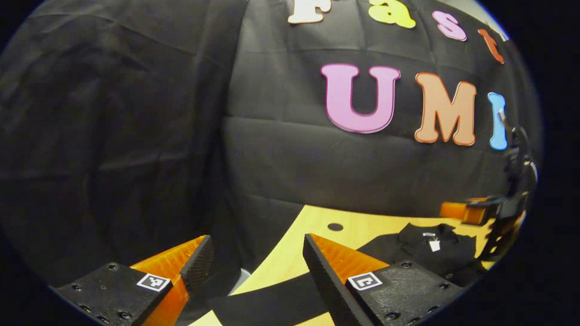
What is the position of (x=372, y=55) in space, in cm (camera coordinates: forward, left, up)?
(61.5, -37.1, 48.8)

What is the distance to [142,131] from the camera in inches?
14.70

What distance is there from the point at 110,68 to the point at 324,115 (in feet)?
2.41

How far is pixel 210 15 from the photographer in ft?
1.58

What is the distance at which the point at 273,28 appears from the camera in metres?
0.71

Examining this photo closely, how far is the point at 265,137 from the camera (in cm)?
79.5

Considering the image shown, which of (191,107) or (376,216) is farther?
(376,216)

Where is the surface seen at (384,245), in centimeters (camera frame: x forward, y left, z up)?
(45.0, -28.5, -27.5)

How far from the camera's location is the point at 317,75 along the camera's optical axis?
69.9 cm

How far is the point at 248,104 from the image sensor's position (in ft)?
2.61

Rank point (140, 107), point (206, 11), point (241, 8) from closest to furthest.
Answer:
point (140, 107), point (206, 11), point (241, 8)

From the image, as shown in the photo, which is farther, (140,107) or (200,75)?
(200,75)

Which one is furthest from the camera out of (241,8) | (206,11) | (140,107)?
(241,8)

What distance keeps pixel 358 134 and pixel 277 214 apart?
52.5 cm

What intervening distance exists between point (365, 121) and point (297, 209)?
50.0 centimetres

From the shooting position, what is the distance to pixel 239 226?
35.68 inches

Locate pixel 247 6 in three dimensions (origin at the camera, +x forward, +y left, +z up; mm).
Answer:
(724, 200, 1049)

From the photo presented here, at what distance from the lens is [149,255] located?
0.40 meters

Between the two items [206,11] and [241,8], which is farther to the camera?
[241,8]

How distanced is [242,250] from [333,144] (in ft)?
2.63

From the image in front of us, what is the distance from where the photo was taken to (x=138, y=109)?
0.34 metres

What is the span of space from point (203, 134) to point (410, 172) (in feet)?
2.74

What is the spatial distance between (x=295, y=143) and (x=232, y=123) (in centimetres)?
31.8
